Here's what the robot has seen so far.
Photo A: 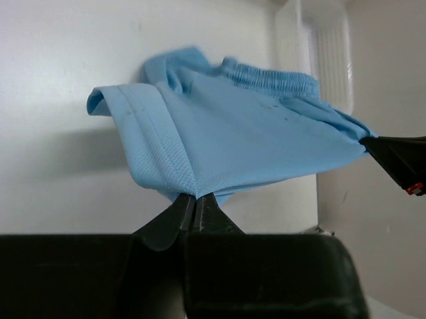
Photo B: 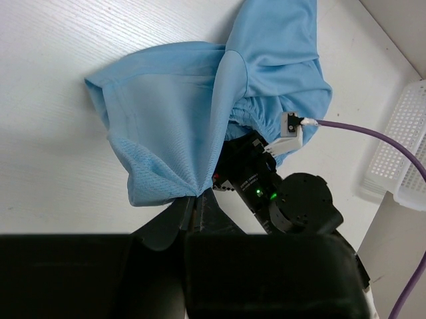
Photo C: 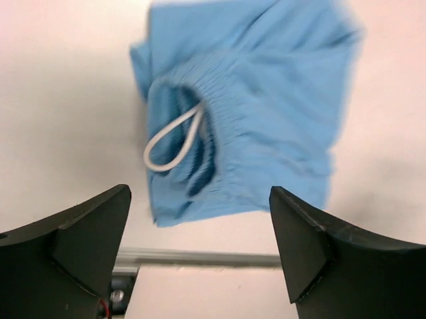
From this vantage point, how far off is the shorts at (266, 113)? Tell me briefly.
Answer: 334 millimetres or so.
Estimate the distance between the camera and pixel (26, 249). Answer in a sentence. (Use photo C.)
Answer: It's about 68 millimetres away.
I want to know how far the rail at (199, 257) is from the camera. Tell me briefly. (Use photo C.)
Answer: Somewhere near 433 millimetres.
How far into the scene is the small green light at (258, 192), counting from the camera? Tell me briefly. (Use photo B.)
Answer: Approximately 343 millimetres.
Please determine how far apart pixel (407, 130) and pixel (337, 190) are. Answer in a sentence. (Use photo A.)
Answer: That's roughly 276 millimetres.
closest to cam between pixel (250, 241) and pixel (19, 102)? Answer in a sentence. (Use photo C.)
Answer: It looks like pixel (19, 102) is nearer.
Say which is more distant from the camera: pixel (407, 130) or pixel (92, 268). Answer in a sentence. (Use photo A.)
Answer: I think pixel (407, 130).
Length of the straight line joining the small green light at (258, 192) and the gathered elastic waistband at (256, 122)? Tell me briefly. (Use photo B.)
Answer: ~147 millimetres
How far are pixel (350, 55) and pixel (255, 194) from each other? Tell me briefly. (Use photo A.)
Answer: About 538 millimetres apart.
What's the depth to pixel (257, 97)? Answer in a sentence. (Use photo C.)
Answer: It's about 321 millimetres away.
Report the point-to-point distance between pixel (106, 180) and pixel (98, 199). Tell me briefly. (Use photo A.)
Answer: approx 35 millimetres
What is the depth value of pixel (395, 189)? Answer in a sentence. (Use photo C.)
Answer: The camera is 488 millimetres from pixel (395, 189).
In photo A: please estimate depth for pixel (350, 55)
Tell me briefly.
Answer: Around 806 millimetres.
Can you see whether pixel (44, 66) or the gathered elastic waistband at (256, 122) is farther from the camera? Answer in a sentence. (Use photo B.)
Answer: The more distant is the gathered elastic waistband at (256, 122).
